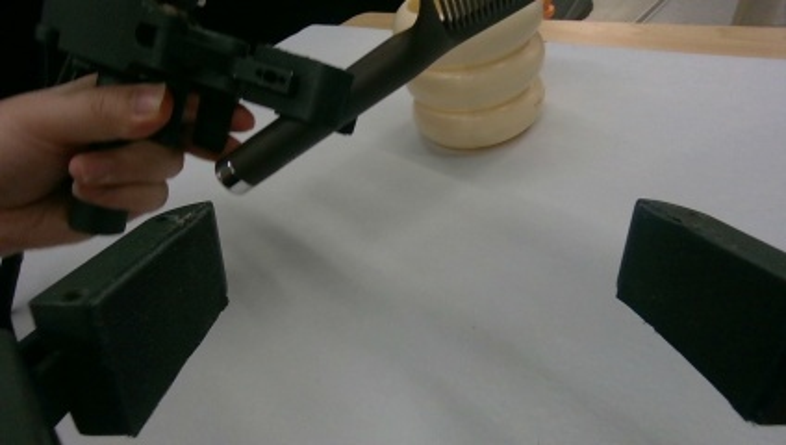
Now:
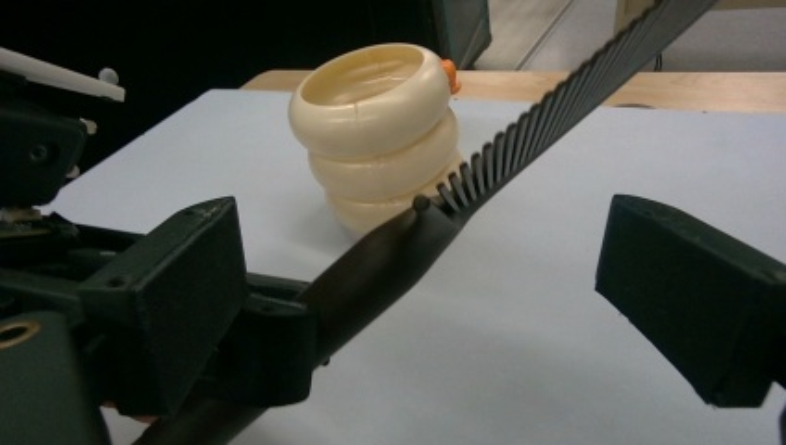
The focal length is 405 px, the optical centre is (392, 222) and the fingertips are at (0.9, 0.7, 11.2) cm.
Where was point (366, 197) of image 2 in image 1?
[450, 108]
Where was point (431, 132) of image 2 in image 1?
[517, 52]
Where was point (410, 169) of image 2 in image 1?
[494, 83]
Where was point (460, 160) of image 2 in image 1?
[542, 88]
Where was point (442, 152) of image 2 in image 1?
[524, 74]
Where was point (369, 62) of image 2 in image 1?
out of view
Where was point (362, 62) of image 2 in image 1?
out of view
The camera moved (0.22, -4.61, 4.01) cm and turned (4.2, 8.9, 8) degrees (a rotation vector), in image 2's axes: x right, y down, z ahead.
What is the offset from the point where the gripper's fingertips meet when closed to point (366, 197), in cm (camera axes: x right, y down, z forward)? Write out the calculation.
In image 1: (450, 108)
Lens distortion: small
Without the rotation = (450, 108) rotated by (-4.2, -8.9, -8) degrees = (372, 138)
Parallax in y = 138 − 197 = -59 px
Pixels from centre = 138 − 222 = -84 px
Depth = (focal length × move down − pixels from centre × move ahead) ÷ parallax = (405 × (-4.61) − (-84) × 4.01) ÷ (-59) = (-1867.05 − (-336.84)) ÷ (-59) = -1530.21 ÷ (-59) = 25.9 cm
Right of the camera = (x − centre x) × depth ÷ focal length = (366 − 392) × 25.9 ÷ 405 = -1.7 cm
Down from the camera = (y − centre y) × depth ÷ focal length = (197 − 222) × 25.9 ÷ 405 = -1.6 cm
Offset = (right, down, depth) − fingertips = (-1.7, -1.6, 25.9) − (0.9, 0.7, 11.2) = (-2.6, -2.3, 14.7) cm
Between the fingers? no
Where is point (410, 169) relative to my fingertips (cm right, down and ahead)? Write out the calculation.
In image 1: (494, 83)
Lens distortion: small
Without the rotation = (494, 83) rotated by (-4.2, -8.9, -8) degrees = (411, 110)
Parallax in y = 110 − 169 = -59 px
Pixels from centre = 110 − 222 = -112 px
Depth = (focal length × move down − pixels from centre × move ahead) ÷ parallax = (405 × (-4.61) − (-112) × 4.01) ÷ (-59) = (-1867.05 − (-449.12)) ÷ (-59) = -1417.93 ÷ (-59) = 24.0 cm
Right of the camera = (x − centre x) × depth ÷ focal length = (410 − 392) × 24.0 ÷ 405 = 1.1 cm
Down from the camera = (y − centre y) × depth ÷ focal length = (169 − 222) × 24.0 ÷ 405 = -3.1 cm
Offset = (right, down, depth) − fingertips = (1.1, -3.1, 24.0) − (0.9, 0.7, 11.2) = (0.2, -3.8, 12.8) cm
Between the fingers? no
